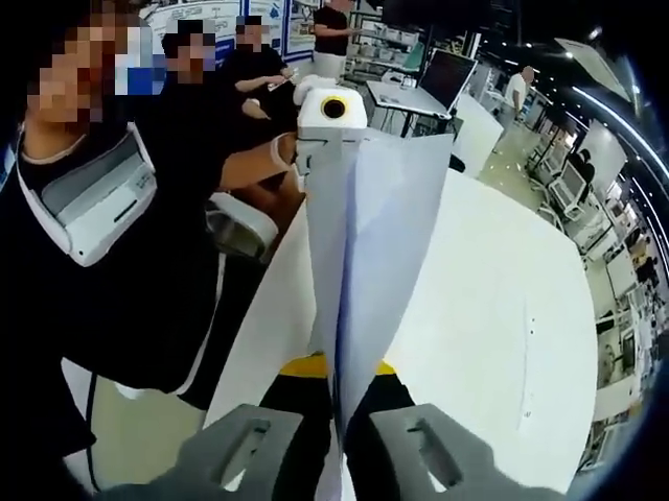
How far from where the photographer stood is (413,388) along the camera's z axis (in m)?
0.283

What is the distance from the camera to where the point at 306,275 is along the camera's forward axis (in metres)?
0.393

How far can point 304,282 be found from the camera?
0.384 meters
